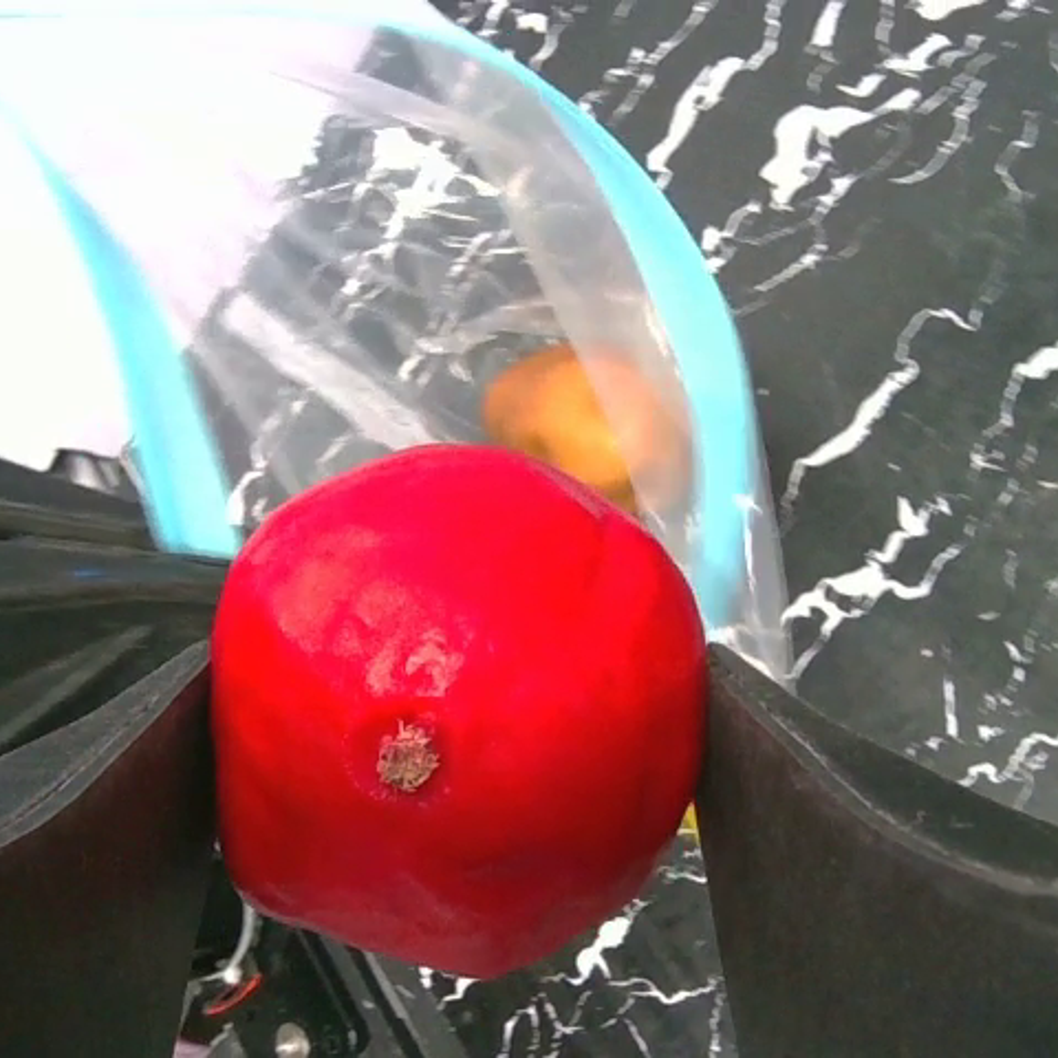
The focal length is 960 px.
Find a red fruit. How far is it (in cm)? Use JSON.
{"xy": [461, 638], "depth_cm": 10.8}
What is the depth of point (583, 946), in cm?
36.8
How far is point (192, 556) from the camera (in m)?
0.163
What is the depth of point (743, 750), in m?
0.115
